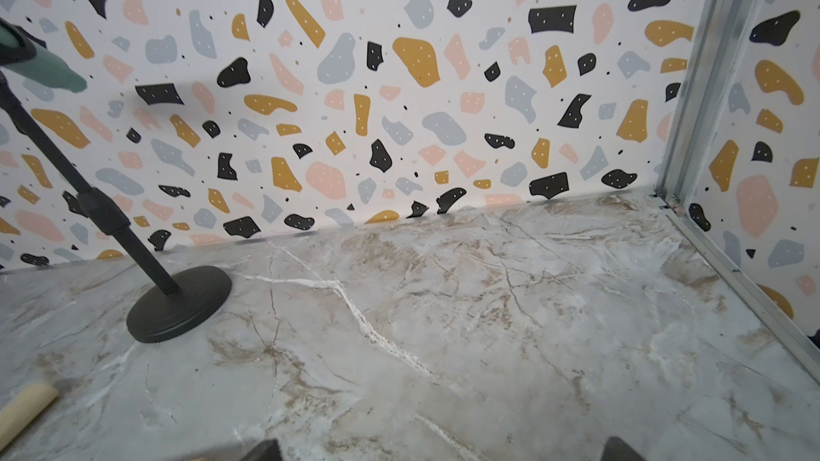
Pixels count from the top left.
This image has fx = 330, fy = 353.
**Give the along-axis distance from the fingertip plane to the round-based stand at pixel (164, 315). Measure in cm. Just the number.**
25.5

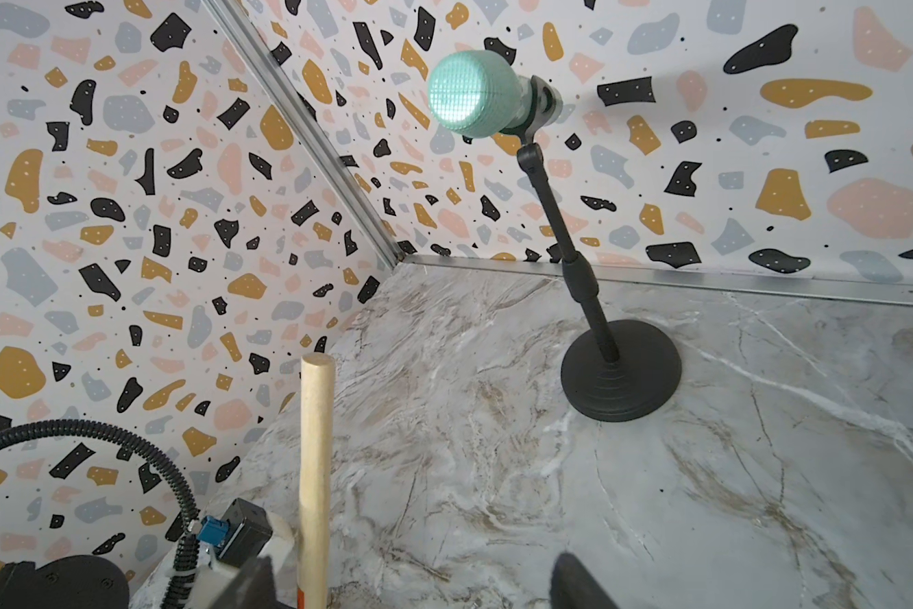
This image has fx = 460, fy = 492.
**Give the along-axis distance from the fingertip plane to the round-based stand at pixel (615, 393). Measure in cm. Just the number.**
31.1

